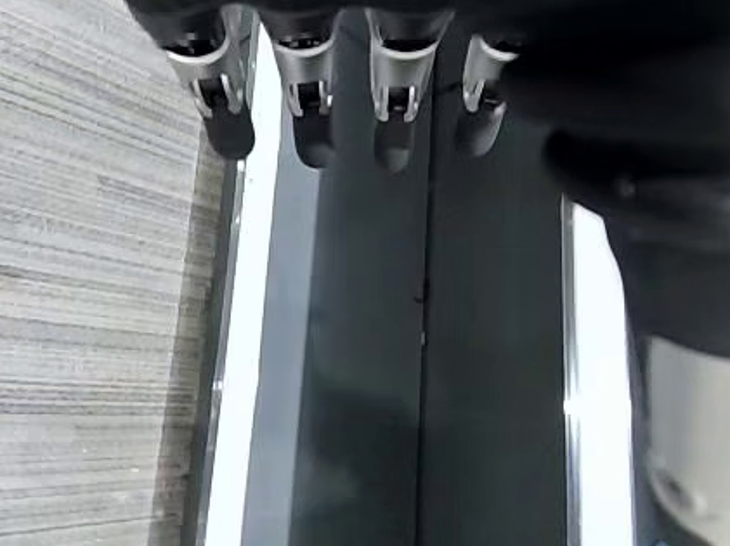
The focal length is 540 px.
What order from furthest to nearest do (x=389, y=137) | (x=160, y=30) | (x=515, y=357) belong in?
(x=515, y=357) > (x=389, y=137) > (x=160, y=30)

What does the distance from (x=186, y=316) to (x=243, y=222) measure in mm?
183

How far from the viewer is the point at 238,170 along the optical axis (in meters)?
0.660

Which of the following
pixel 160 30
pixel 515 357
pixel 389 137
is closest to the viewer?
pixel 160 30

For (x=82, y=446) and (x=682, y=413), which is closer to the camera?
(x=682, y=413)

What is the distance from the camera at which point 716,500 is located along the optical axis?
0.234 ft

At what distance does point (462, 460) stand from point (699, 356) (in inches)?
28.69

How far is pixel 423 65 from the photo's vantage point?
15.2cm

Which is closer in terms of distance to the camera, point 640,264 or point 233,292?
point 640,264

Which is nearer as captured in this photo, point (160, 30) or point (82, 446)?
point (160, 30)

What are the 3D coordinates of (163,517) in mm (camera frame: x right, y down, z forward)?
(-253, 309, 700)

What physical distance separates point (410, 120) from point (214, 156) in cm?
66.1

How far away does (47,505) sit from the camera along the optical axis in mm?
614

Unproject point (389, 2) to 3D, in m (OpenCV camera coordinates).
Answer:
(0.003, -0.038, 0.078)

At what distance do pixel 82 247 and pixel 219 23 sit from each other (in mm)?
632

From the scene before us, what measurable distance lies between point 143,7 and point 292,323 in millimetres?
588

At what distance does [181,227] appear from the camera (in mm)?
749

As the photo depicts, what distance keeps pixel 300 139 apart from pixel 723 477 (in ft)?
0.515

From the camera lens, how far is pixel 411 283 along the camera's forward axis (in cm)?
82.7

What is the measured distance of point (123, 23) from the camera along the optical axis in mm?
719

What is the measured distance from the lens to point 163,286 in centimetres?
72.5

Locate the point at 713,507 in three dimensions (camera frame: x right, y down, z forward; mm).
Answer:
(47, 32, 72)

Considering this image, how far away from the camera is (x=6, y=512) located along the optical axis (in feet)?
1.928
